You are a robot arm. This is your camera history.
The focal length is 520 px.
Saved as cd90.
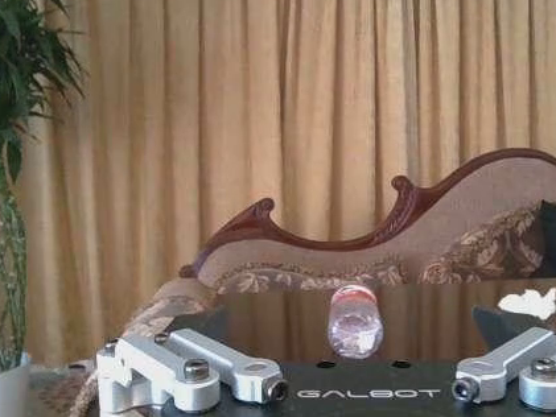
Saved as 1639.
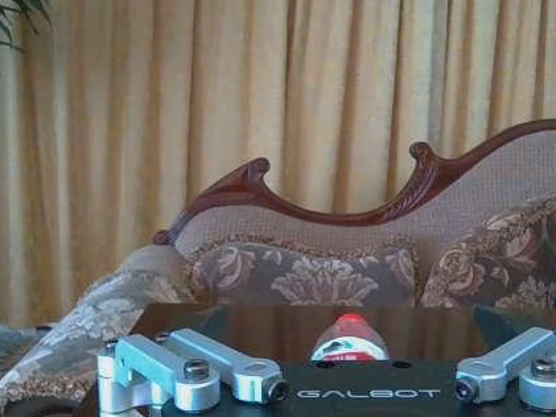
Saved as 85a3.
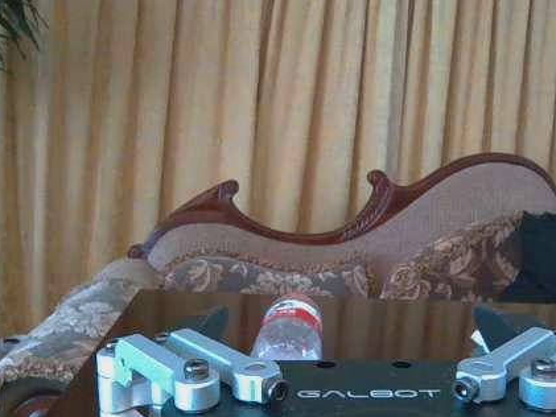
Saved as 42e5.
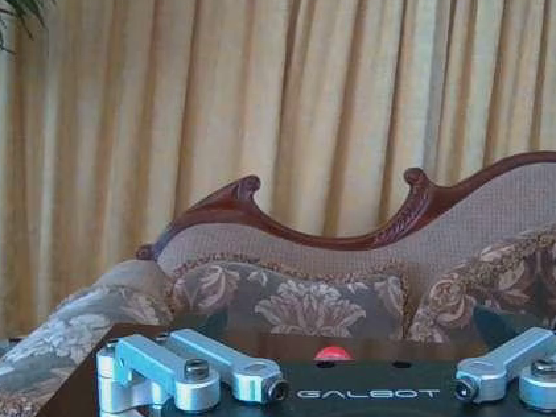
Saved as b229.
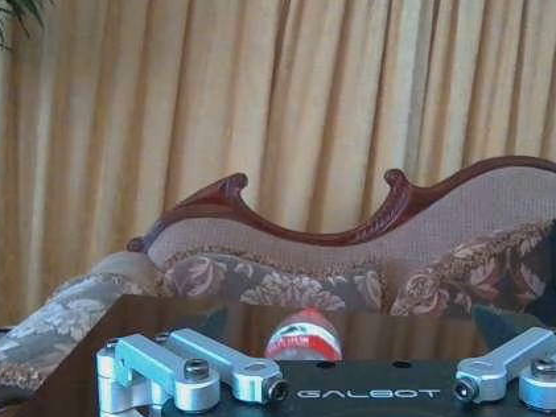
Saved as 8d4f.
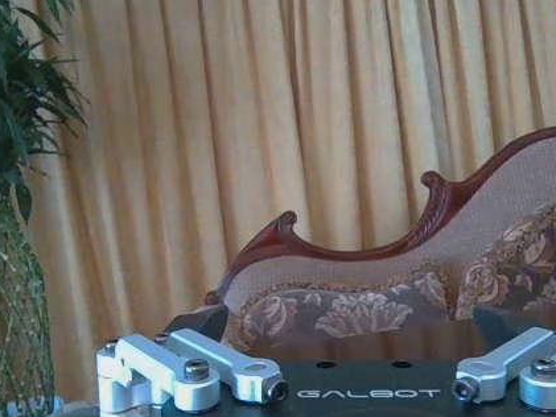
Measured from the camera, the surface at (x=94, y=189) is 2.48 m away.
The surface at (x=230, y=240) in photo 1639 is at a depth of 1.57 m.
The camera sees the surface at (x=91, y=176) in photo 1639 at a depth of 2.29 m.
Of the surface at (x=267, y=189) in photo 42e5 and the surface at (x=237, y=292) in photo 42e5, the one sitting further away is the surface at (x=267, y=189) in photo 42e5.
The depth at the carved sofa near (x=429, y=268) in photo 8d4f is 1.77 m.
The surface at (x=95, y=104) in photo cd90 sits 2.55 m from the camera.
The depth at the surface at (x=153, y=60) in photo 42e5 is 2.18 m.
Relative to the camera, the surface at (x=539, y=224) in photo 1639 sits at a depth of 1.54 m.
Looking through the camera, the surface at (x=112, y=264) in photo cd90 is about 2.61 m away.
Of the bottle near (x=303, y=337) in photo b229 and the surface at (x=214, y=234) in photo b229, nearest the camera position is the bottle near (x=303, y=337) in photo b229.
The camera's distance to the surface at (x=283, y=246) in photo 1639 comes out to 1.60 m.
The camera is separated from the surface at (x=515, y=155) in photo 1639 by 1.75 m.
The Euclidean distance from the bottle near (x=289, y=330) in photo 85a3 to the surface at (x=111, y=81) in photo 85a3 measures 2.14 m.
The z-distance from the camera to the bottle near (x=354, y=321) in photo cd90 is 0.61 m.
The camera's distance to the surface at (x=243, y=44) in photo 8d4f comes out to 2.42 m.
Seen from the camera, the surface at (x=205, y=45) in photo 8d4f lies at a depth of 2.42 m.
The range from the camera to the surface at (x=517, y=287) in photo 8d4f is 1.61 m.
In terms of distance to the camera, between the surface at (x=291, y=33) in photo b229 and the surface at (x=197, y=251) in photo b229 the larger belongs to the surface at (x=291, y=33) in photo b229.
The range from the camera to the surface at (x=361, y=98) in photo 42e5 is 2.23 m.
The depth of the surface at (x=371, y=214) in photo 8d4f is 2.48 m.
